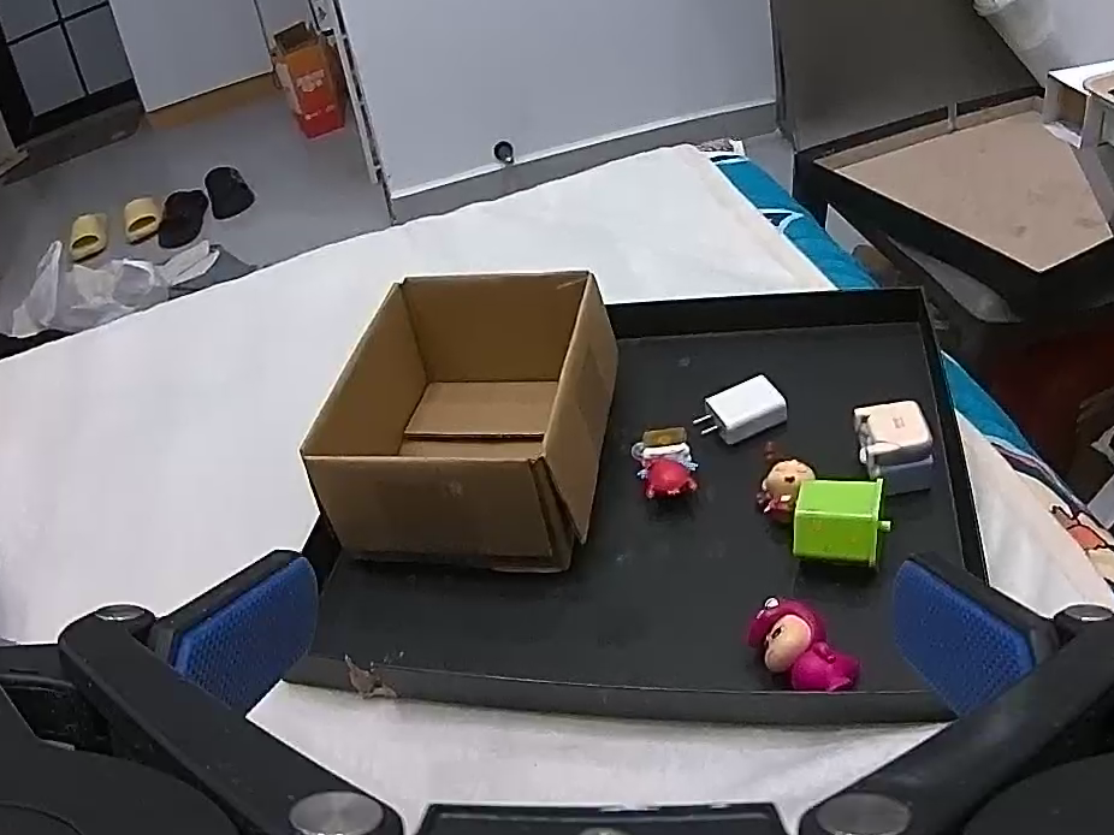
### check: width of the cardboard box at (x=454, y=424) < 300 mm?
yes

### Planning a pinch grasp: is the green cube at (x=834, y=522) narrower than the 20 mm finger gap?
no

### What's the depth of the cardboard box at (x=454, y=424) in this frame (mm)? Use a full sentence.
The estimated depth of the cardboard box at (x=454, y=424) from the camera is 663 mm.

